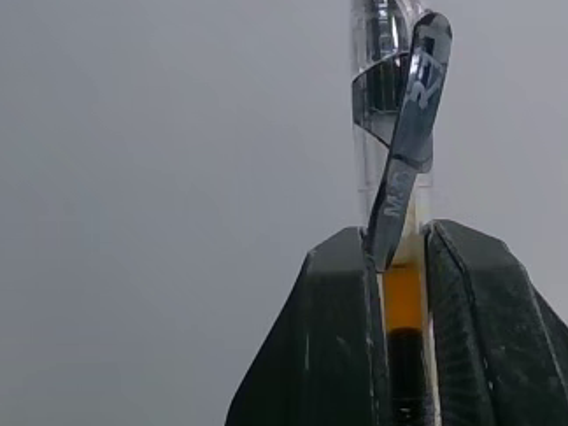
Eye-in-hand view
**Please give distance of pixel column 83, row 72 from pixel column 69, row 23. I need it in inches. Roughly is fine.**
2

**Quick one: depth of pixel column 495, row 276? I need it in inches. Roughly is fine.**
3

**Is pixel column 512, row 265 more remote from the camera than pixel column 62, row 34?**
No.

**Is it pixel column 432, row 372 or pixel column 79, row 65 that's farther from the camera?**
pixel column 79, row 65

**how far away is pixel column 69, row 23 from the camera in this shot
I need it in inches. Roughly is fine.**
31

